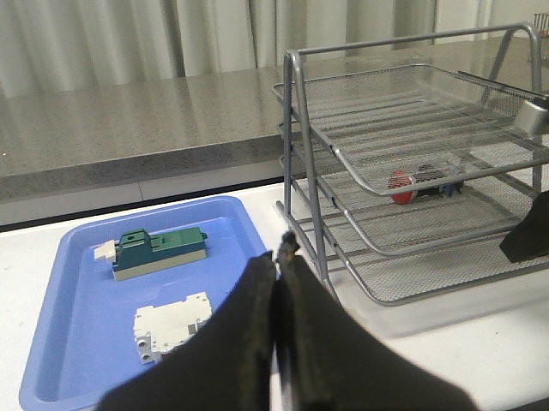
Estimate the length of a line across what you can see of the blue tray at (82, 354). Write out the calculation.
True size ≈ 31.5 cm
Edges: (30, 352), (244, 210)
Size in pixels = √((244 − 30)² + (352 − 210)²) = 257 px
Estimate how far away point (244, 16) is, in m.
1.210
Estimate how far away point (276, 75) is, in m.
1.164
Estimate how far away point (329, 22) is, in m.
1.297
